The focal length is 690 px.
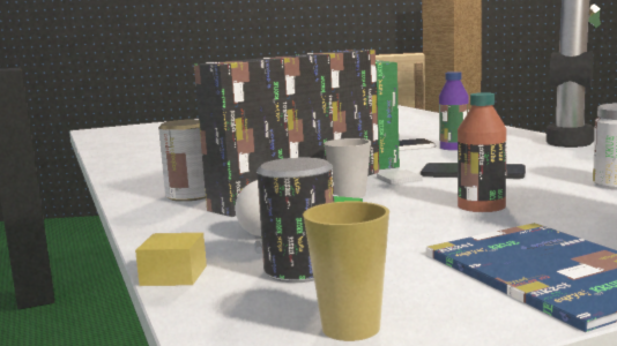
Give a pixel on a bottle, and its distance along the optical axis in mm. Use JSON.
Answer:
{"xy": [452, 110], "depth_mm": 1258}

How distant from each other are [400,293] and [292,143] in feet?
1.286

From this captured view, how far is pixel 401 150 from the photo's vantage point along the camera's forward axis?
129.8cm

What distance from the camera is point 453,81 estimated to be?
1260 millimetres

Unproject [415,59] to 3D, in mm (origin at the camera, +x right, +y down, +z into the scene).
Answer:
(340, -362, 2183)

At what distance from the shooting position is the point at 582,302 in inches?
21.92

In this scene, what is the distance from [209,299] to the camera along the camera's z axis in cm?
63.6

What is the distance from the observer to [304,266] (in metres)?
0.656

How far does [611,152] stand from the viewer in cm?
92.4

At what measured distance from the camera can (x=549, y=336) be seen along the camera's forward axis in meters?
0.523

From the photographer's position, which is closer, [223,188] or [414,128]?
[223,188]

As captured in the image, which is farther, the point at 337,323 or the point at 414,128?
the point at 414,128

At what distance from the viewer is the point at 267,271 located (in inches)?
26.61

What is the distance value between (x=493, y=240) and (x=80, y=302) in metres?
2.128

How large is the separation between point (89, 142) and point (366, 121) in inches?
30.46

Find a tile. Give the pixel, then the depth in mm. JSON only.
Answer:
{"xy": [399, 177], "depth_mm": 1048}

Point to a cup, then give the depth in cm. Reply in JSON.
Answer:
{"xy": [348, 265], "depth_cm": 51.5}

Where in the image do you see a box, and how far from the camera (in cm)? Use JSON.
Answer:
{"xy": [280, 114], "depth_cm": 94.5}

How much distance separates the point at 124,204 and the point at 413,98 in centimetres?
138.0

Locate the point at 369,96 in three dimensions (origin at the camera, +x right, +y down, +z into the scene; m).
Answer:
(0.095, -0.121, 1.078)

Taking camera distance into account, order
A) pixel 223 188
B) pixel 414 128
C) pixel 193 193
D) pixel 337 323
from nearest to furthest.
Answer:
1. pixel 337 323
2. pixel 223 188
3. pixel 193 193
4. pixel 414 128
